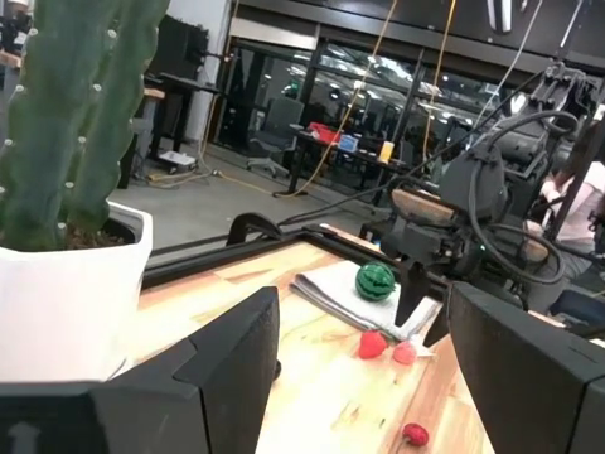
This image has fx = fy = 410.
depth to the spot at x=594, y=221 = 182 centimetres
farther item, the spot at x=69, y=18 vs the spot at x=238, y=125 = the spot at x=238, y=125
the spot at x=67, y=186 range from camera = 25 centimetres
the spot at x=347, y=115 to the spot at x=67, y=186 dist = 464 centimetres
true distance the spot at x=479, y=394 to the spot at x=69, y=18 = 25 centimetres
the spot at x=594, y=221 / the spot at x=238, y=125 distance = 418 centimetres
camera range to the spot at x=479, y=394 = 9 centimetres
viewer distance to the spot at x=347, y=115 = 467 centimetres
